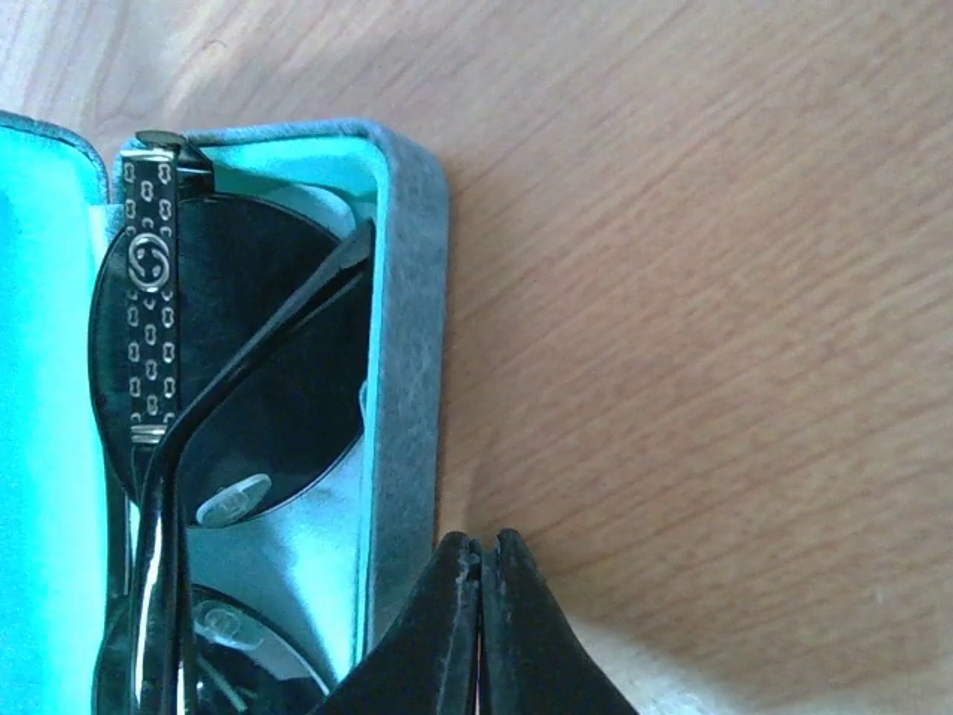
Estimate the straight-line distance from the gripper tips to the case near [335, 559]. (in cm) 3.1 centimetres
